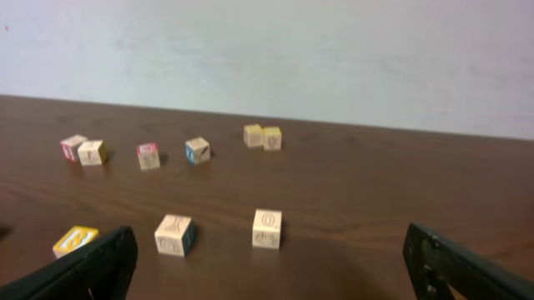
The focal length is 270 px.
Prompt: Looking from the ball block @ (175, 232) in the image, is the red-faced cube @ (71, 142) up or down?
Response: up

Prompt: Across the image, toward the red-faced cube @ (71, 142), which way does the ball block @ (175, 232) need to go? Left or right?
Response: left

Prompt: Is the ball block @ (175, 232) wider than 8cm in width? True or false?
Response: false

Prompt: Camera-relative depth: does the red-faced cube @ (71, 142) move closer or farther to get to the ball block @ (175, 232)?
Response: closer

